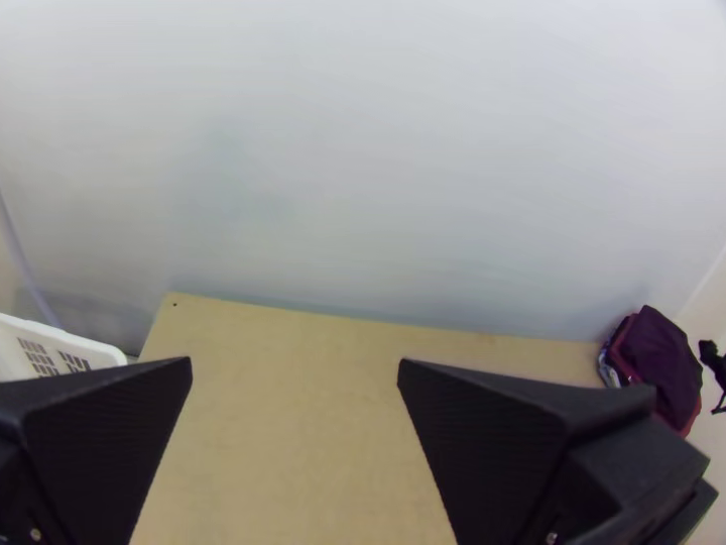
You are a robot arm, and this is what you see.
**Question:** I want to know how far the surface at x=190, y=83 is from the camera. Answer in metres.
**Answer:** 0.36 metres

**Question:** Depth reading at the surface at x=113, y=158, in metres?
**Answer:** 0.41 metres

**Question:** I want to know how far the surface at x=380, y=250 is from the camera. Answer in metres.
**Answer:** 0.58 metres

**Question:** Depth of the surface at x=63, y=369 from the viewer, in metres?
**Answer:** 0.47 metres

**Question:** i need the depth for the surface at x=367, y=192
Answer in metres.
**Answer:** 0.50 metres

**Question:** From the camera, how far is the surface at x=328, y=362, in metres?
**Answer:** 0.53 metres

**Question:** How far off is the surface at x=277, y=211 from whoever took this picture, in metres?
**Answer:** 0.51 metres

